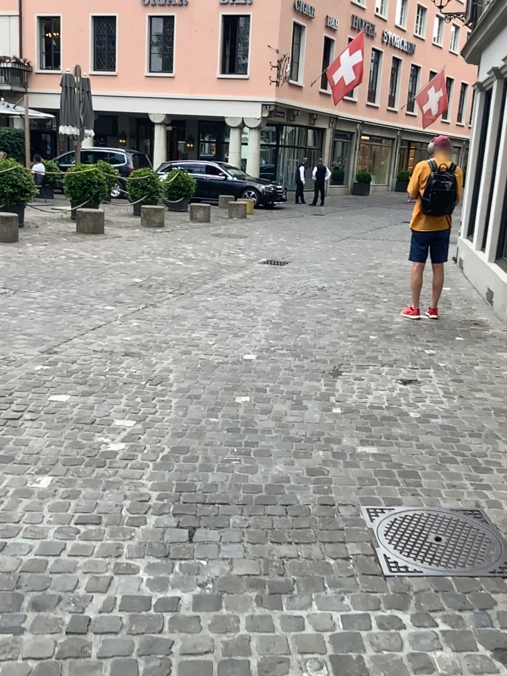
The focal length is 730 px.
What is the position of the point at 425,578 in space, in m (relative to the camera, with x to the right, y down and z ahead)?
(0.60, 0.84, 2.54)

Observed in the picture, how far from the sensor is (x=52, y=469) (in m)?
3.30

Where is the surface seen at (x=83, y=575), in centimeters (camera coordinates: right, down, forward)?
(-58, 81, 249)

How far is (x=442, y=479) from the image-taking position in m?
3.34

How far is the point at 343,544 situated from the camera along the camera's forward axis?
2746 mm

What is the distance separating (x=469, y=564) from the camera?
2.64 metres

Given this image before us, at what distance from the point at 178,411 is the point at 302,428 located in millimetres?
708

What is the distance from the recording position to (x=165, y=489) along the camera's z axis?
315 centimetres

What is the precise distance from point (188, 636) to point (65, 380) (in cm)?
253

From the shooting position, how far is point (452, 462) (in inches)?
139

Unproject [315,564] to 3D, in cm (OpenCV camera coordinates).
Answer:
(22, 81, 260)

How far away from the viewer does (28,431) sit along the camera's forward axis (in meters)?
3.70

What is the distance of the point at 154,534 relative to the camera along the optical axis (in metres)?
2.78

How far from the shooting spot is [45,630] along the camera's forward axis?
86.5 inches
